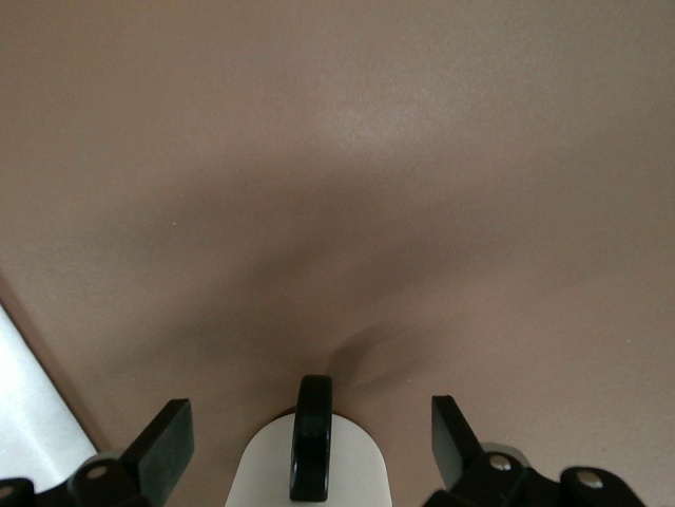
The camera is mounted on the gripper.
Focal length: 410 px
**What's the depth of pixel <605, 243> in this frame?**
0.220 m

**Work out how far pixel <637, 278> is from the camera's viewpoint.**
0.224 m

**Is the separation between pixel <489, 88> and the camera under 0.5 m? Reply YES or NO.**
YES

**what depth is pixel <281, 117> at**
0.208 m

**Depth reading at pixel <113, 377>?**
0.239 m

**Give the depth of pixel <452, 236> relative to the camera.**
0.220 m

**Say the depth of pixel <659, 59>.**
0.201 m

